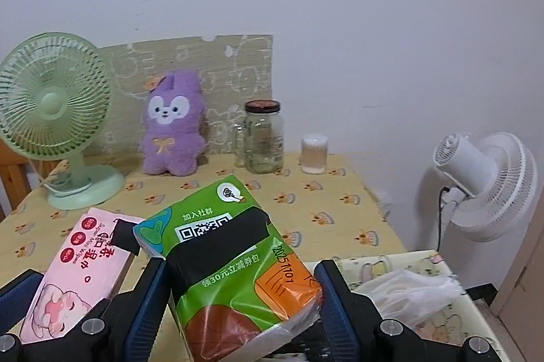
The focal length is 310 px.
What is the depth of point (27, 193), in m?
0.758
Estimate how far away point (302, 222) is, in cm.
47.8
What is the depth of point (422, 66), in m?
0.648
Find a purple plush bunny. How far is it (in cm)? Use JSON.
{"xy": [172, 143], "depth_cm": 61.8}
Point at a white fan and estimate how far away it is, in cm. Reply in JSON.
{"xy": [491, 173], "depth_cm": 56.3}
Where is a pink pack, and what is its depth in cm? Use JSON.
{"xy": [87, 271], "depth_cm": 12.8}
